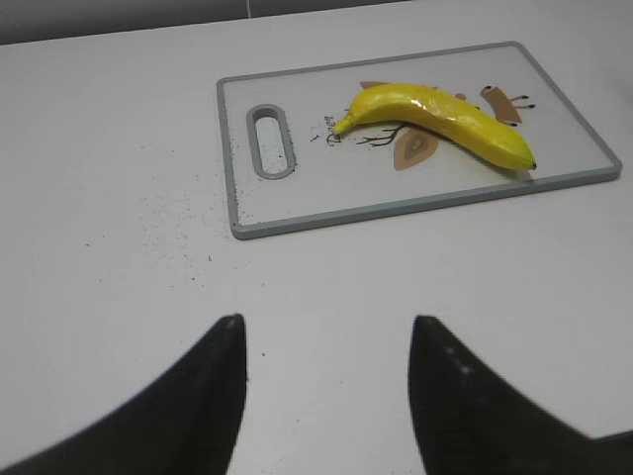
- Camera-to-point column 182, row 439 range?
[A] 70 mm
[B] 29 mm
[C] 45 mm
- A
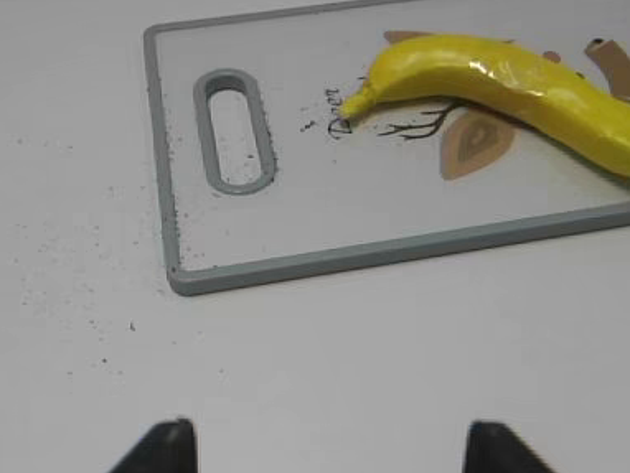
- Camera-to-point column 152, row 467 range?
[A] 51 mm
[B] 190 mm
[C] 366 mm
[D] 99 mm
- D
